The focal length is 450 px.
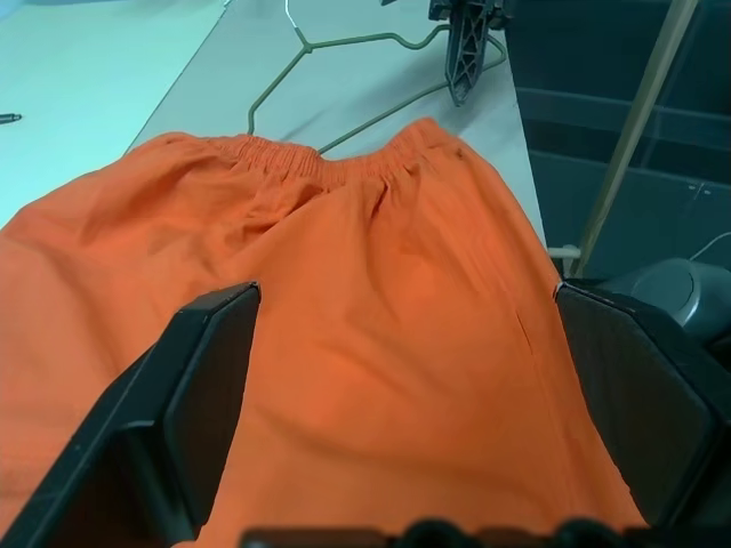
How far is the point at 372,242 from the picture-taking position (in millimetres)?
289

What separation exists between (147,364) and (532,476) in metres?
0.185

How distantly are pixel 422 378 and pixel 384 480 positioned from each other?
0.055m

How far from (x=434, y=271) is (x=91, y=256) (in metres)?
0.243

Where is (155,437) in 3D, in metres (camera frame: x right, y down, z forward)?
(-0.028, 0.022, 0.060)

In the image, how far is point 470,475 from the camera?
0.198 meters

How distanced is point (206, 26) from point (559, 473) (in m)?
0.644

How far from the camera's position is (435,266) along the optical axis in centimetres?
27.5

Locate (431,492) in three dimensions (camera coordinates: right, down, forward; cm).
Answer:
(3.0, 9.4, 19.1)

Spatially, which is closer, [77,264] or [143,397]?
[143,397]

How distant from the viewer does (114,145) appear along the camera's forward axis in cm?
43.7

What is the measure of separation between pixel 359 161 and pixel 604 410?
29.8 centimetres

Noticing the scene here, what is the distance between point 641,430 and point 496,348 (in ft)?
0.550

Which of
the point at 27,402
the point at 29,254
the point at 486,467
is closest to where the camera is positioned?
the point at 486,467

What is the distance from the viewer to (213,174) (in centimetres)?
33.7

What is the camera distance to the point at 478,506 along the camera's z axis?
185 mm

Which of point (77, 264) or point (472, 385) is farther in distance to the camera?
point (77, 264)

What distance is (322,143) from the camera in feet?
1.325

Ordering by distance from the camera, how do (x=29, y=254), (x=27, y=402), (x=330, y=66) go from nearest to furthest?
(x=27, y=402) < (x=29, y=254) < (x=330, y=66)

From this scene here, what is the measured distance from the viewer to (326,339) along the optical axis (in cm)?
24.8

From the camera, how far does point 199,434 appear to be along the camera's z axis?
0.069 metres

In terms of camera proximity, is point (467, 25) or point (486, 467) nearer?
point (486, 467)

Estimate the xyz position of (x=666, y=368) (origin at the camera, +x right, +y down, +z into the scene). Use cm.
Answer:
(4.7, 1.5, 6.8)
